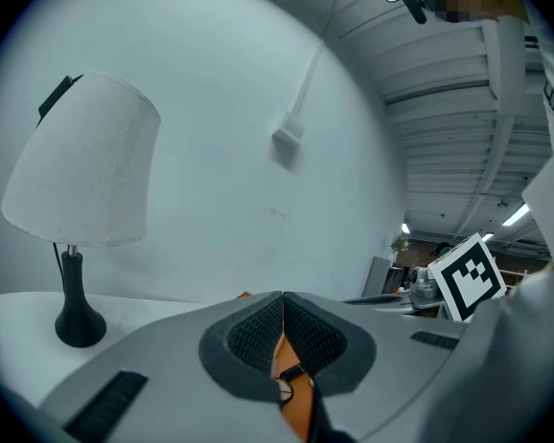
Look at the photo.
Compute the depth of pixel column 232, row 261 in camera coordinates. I'd estimate 39.0cm.
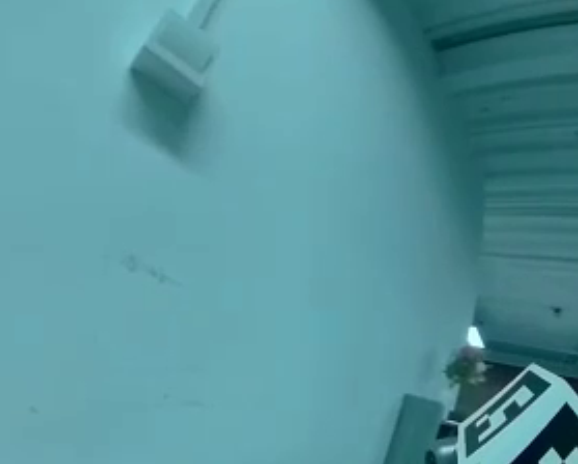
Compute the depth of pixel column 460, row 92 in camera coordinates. I'd estimate 168.4cm.
